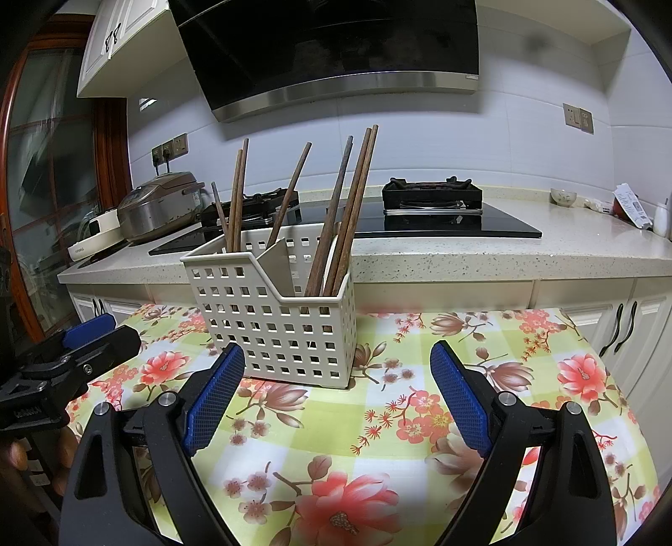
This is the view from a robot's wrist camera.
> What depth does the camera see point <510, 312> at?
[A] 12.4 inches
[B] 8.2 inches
A
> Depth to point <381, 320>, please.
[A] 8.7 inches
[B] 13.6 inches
B
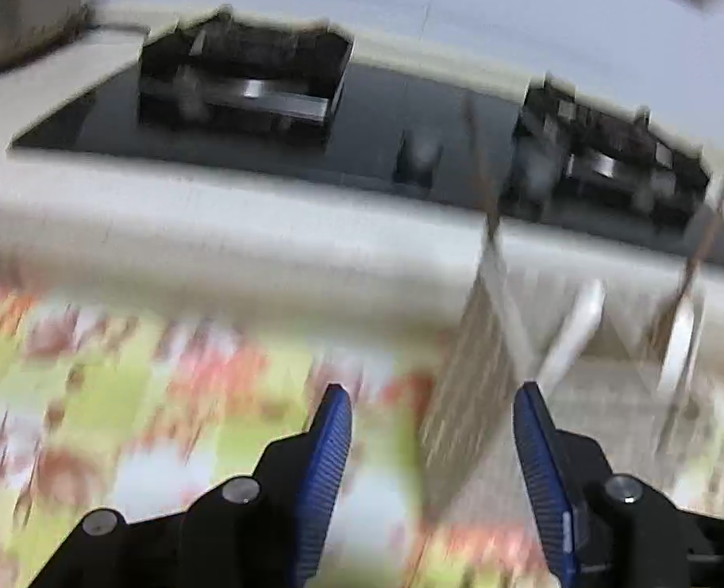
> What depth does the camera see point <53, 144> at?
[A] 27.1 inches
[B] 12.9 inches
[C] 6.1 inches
B
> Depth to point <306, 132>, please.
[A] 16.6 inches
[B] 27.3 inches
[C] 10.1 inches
A
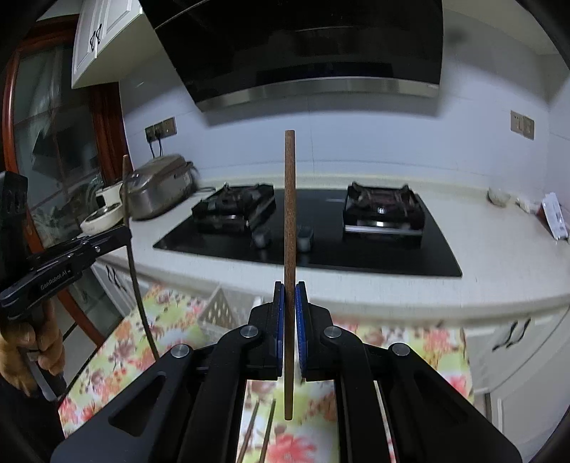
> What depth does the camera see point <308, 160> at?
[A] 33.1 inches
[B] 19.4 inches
A
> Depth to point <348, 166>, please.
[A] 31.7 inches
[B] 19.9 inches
A
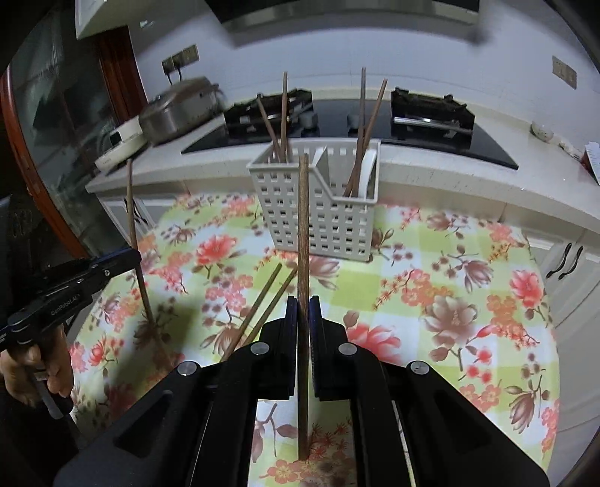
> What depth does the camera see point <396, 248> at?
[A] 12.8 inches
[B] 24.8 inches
A
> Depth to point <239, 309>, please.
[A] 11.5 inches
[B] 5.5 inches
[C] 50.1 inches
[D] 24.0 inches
A
